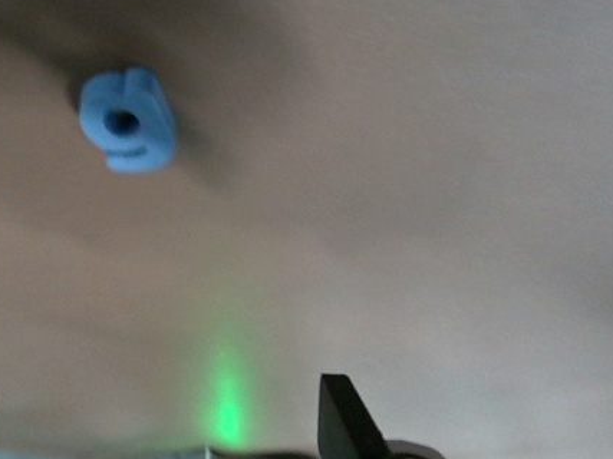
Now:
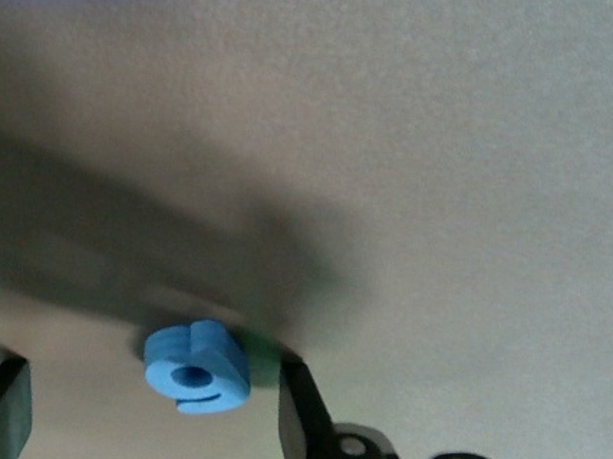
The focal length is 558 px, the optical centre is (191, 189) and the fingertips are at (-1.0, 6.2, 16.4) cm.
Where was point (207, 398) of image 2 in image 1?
[134, 151]
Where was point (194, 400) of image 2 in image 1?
[122, 154]
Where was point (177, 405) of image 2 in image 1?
[106, 158]
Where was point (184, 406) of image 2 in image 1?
[112, 161]
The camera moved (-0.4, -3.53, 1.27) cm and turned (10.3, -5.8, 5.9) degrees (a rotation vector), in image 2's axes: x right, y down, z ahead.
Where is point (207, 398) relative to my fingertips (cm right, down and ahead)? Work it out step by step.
Match in image 1: (134, 151)
Lens distortion: small
Corrected for the turn = (134, 151) rotated by (-10.3, 5.8, -5.9) degrees = (192, 255)
Shift in y = 255 - 398 = -143 px
Pixels from centre = 255 - 189 = 66 px
Depth = (focal length * move down - pixels from centre * move ahead) / shift = (558 * (-3.53) - 66 * 1.27) / (-143) = (-1969.74 - 83.82) / (-143) = -2053.56 / (-143) = 14.4 cm
Right of the camera = (x - centre x) * depth / focal length = (207 - 191) * 14.4 / 558 = 0.4 cm
Down from the camera = (y - centre y) * depth / focal length = (398 - 189) * 14.4 / 558 = 5.4 cm
From the fingertips = (right, down, depth) - fingertips = (0.4, 5.4, 14.4) - (-1.0, 6.2, 16.4) = (1.4, -0.8, -2.0) cm
Between the fingers? maybe
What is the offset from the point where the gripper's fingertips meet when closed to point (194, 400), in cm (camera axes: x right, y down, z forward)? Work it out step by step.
Match in image 1: (122, 154)
Lens distortion: small
Corrected for the turn = (122, 154) rotated by (-10.3, 5.8, -5.9) degrees = (181, 259)
Shift in y = 259 - 400 = -141 px
Pixels from centre = 259 - 189 = 70 px
Depth = (focal length * move down - pixels from centre * move ahead) / shift = (558 * (-3.53) - 70 * 1.27) / (-141) = (-1969.74 - 88.9) / (-141) = -2058.64 / (-141) = 14.6 cm
Right of the camera = (x - centre x) * depth / focal length = (194 - 191) * 14.6 / 558 = 0.1 cm
Down from the camera = (y - centre y) * depth / focal length = (400 - 189) * 14.6 / 558 = 5.5 cm
From the fingertips = (right, down, depth) - fingertips = (0.1, 5.5, 14.6) - (-1.0, 6.2, 16.4) = (1.1, -0.7, -1.8) cm
Between the fingers? yes
